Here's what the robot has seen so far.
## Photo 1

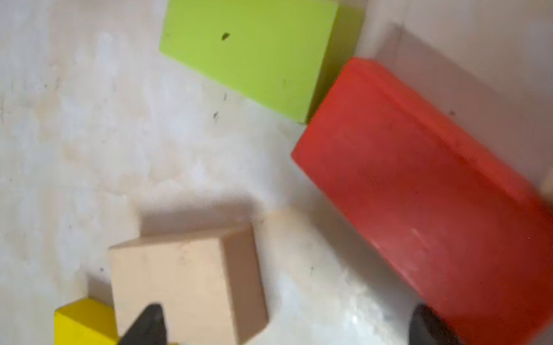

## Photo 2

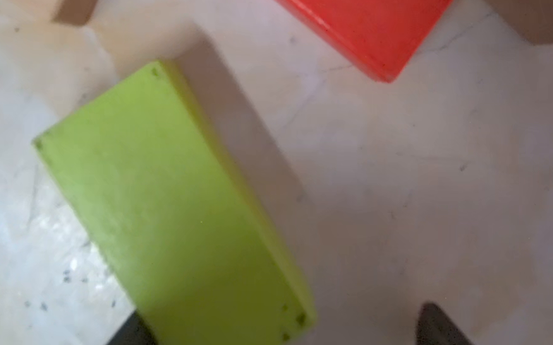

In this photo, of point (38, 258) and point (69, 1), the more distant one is point (38, 258).
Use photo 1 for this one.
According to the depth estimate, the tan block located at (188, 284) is 13.9 centimetres from the camera.
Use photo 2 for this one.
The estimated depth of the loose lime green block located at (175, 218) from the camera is 8.9 centimetres.
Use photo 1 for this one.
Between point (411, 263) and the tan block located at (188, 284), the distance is 7.2 centimetres.
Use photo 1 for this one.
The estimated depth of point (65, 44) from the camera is 19.6 centimetres.
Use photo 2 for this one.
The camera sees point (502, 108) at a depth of 10.1 centimetres.
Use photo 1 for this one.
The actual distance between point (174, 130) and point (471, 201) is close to 10.6 centimetres.
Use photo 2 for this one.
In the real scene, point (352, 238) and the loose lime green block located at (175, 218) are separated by 4.3 centimetres, point to point.
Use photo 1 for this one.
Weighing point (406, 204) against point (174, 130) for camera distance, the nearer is point (406, 204).
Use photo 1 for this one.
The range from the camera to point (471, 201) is 8.6 centimetres.
